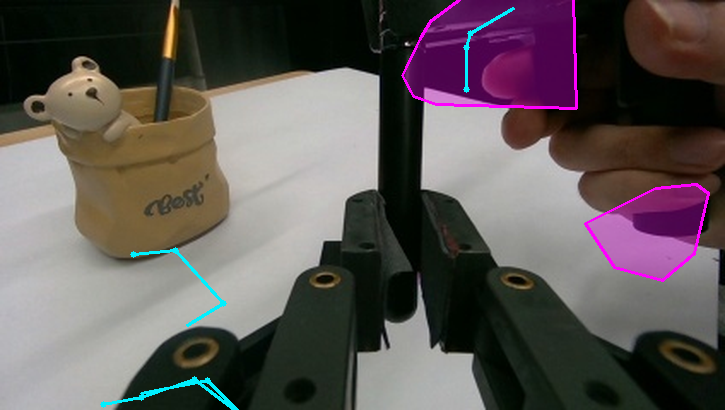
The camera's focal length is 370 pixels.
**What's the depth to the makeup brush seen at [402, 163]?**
8.8 cm

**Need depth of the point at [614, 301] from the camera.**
19.9 cm

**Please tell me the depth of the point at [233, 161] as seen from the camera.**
32.2 cm

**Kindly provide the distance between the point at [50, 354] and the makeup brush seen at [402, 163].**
18.0 cm

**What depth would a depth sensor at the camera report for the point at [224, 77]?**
180.7 cm

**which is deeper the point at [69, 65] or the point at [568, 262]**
the point at [69, 65]

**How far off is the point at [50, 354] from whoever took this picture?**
16.1 cm

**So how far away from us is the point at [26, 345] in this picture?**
16.5 cm

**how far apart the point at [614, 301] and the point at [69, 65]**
179.2 cm

